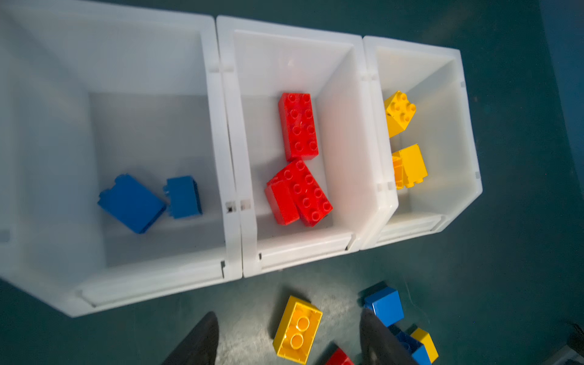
Q1. To reach the yellow brick at (x=410, y=155) starting at the yellow lego at (x=301, y=318), which would be the wrong way to move in the image, left or right?
[1] left [2] right
A1. 1

Q2. Should a planner that only sees the right half of the picture be able to grasp the yellow brick at (x=410, y=155)?
[1] no [2] yes
A2. 2

Q3. A robot computes the horizontal offset from the yellow lego at (x=301, y=318) to the blue brick at (x=128, y=200) in image pixels, with x increasing rightward. Is that offset negative or positive?
[1] positive [2] negative
A3. 2

